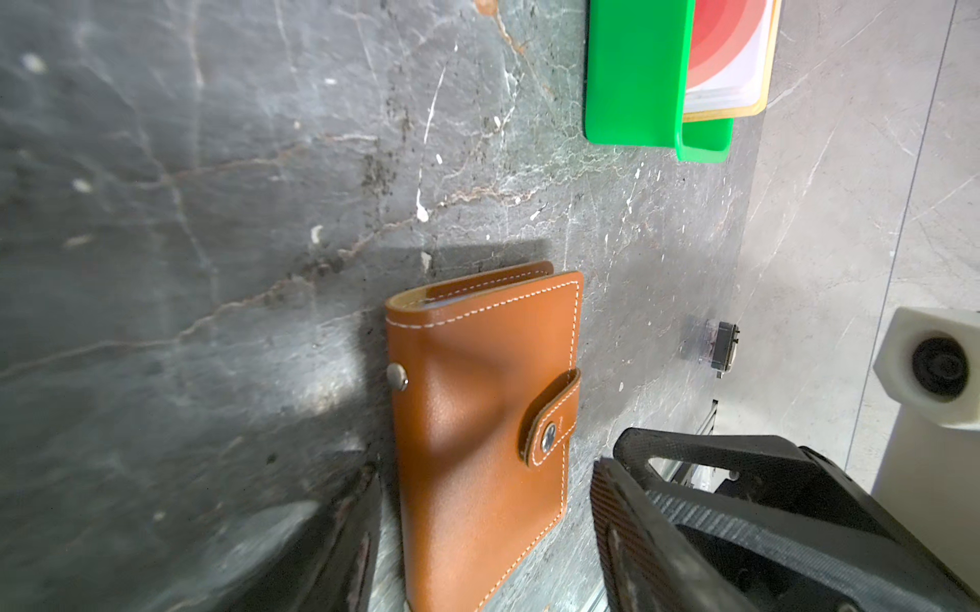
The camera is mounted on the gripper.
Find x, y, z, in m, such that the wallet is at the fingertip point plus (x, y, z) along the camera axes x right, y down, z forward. (0.000, -0.028, 0.003)
